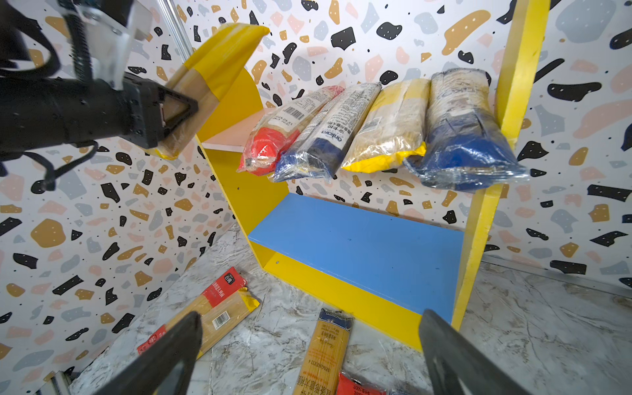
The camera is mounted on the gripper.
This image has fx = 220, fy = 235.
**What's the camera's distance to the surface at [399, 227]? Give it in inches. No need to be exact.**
Around 20 inches.

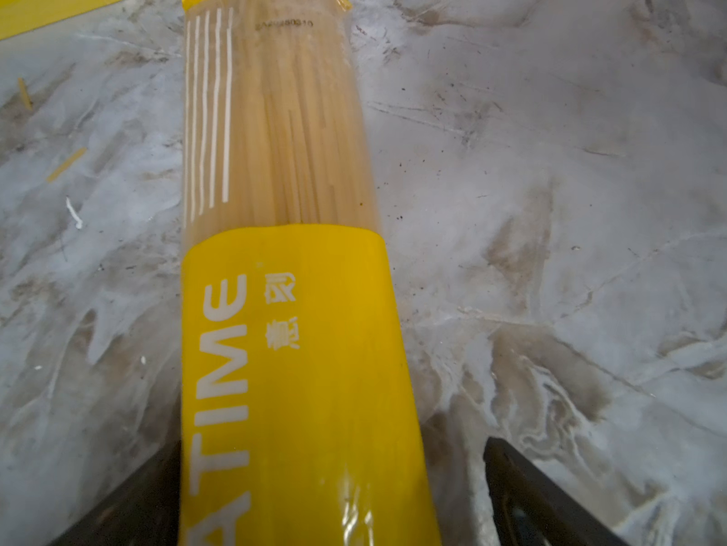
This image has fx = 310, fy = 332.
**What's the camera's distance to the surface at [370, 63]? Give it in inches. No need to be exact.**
Around 7 inches.

